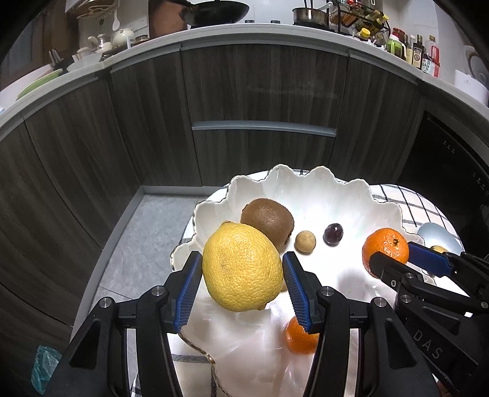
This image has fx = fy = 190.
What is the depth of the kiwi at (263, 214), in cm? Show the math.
True span: about 6.1 cm
Edges: (248, 203), (290, 235)
Apparent span = sqrt((290 - 248)^2 + (235 - 203)^2) = 53 px
Depth = focal length * true span / apparent span = 190 * 6.1 / 53 = 21.9 cm
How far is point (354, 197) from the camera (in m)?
0.24
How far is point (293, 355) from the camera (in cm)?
13.9
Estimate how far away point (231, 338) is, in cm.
14.0
